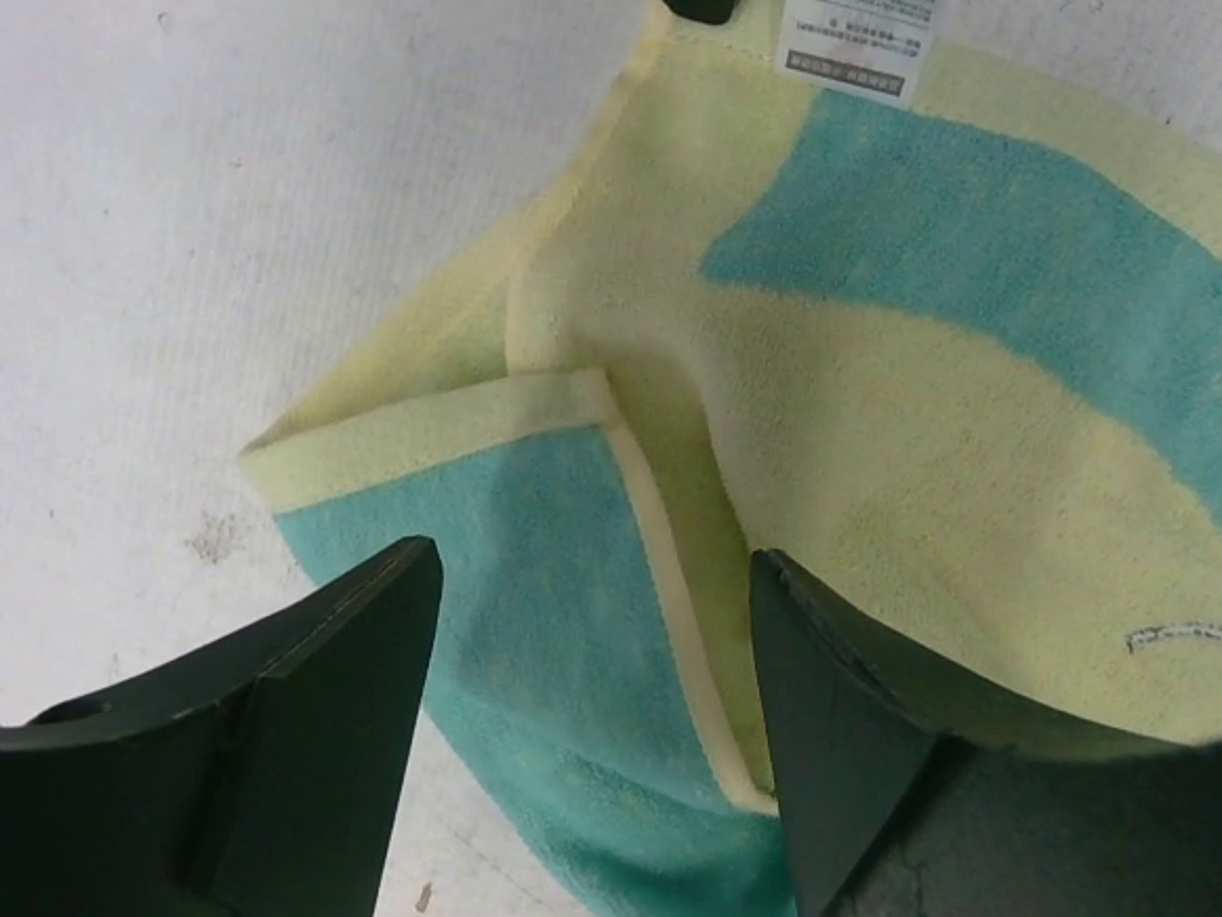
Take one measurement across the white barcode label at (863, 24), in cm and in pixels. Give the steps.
Physical span: about 3.2 cm
Edge pixels: (787, 2), (930, 44)
Span in pixels = sqrt((930 - 787)^2 + (44 - 2)^2) = 149 px
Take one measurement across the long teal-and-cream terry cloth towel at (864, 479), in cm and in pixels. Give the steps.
Physical span: about 22.1 cm
Edge pixels: (529, 841), (1181, 138)
Span in pixels = sqrt((1181 - 529)^2 + (841 - 138)^2) = 959 px
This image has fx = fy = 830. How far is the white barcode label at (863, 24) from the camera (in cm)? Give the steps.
Distance = focal length * physical span / span in pixels = 830 * 3.2 / 149 = 17.8 cm
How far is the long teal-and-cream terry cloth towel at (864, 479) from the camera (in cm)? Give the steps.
Distance = focal length * physical span / span in pixels = 830 * 22.1 / 959 = 19.1 cm
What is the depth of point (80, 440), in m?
0.25
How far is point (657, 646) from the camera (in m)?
0.17
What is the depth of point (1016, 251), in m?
0.18
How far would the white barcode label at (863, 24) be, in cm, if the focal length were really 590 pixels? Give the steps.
Distance = focal length * physical span / span in pixels = 590 * 3.2 / 149 = 12.7 cm
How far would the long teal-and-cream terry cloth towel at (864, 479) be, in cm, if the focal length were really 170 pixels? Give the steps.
Distance = focal length * physical span / span in pixels = 170 * 22.1 / 959 = 3.9 cm
